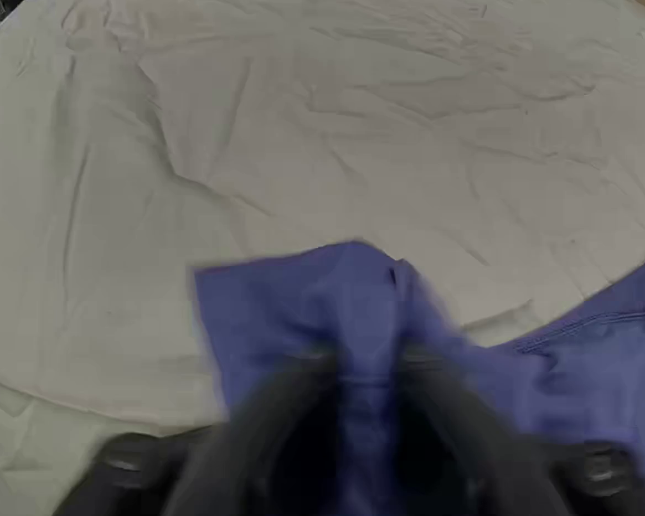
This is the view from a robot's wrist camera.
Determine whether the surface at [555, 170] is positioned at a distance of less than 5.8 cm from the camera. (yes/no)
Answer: no
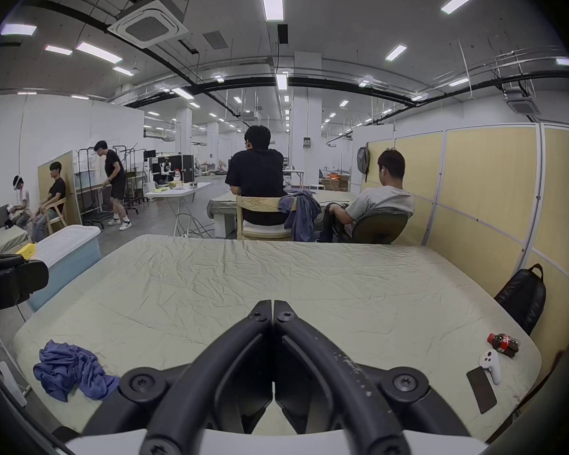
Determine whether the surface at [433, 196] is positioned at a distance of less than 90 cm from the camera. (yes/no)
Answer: no
